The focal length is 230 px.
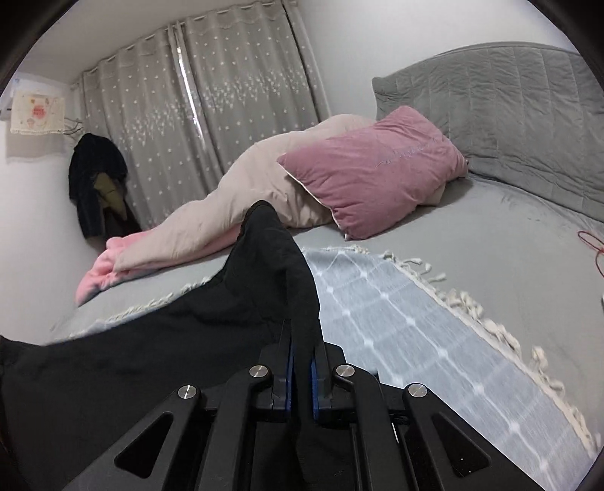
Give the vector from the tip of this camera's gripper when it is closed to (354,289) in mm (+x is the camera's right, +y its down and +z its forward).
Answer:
(87, 7, 272)

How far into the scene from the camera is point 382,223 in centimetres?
57.4

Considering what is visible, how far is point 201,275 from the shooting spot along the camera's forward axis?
1.941 ft

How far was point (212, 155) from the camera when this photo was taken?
1776 millimetres

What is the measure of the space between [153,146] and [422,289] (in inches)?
88.15

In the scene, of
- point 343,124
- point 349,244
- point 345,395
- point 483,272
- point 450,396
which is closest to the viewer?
point 345,395

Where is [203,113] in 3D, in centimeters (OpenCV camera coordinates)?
(-89.5, -133.7, 161.9)

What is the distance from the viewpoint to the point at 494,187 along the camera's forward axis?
2.314 feet

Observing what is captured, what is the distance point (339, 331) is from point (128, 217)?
2158 millimetres

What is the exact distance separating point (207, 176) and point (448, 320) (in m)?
2.06

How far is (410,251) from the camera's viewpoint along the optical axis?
46.4 centimetres

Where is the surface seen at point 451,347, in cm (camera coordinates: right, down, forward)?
(19.1, 10.9, 24.6)

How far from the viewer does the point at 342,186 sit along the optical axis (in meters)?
0.60

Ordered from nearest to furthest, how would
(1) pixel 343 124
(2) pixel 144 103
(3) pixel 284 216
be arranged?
1. (3) pixel 284 216
2. (1) pixel 343 124
3. (2) pixel 144 103

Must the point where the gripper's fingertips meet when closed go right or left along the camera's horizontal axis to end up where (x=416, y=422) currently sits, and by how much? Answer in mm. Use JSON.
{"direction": "right", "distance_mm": 32}

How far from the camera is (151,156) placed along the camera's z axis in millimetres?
1590

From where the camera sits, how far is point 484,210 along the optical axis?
54.8cm

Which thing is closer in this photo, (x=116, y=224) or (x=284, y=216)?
(x=284, y=216)

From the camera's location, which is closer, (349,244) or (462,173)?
(349,244)

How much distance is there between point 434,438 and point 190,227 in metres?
0.79

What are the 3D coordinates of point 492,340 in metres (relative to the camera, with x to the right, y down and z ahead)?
(0.253, 0.103, 0.224)

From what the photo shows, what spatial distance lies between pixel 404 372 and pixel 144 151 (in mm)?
2324

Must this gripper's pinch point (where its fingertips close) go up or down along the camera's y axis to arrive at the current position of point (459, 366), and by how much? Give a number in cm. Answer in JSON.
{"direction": "down", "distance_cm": 8.9}

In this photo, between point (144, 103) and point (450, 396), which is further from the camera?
point (144, 103)

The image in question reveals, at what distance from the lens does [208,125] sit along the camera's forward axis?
1674mm

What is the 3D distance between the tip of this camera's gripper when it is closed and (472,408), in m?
0.22

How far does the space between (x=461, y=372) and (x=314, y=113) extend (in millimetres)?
2365
